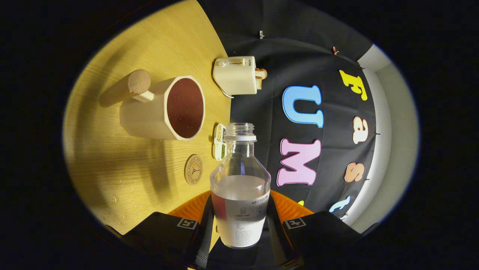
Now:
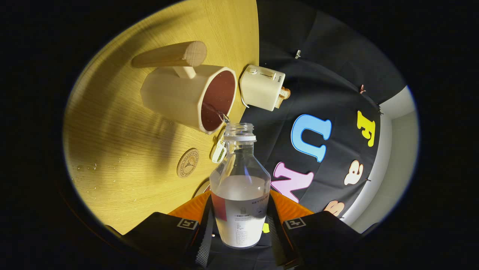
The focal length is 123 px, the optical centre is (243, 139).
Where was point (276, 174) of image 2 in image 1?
[283, 152]
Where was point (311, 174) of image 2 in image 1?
[317, 141]
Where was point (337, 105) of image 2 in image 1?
[317, 69]
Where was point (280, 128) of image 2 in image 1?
[271, 106]
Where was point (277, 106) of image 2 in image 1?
[259, 88]
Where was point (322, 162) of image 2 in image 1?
[323, 127]
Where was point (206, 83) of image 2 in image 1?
[164, 99]
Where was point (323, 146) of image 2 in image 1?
[319, 111]
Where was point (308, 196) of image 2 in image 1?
[323, 165]
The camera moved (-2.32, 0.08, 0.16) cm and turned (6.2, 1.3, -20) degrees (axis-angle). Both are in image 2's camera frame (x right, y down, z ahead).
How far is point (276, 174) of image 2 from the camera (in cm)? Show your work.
Match in image 1: (283, 152)
Lens distortion: too large to triangulate
Estimated depth ≈ 72.2 cm
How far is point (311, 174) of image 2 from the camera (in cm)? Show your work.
Match in image 1: (317, 141)
Lens distortion: too large to triangulate
Estimated depth ≈ 70.9 cm
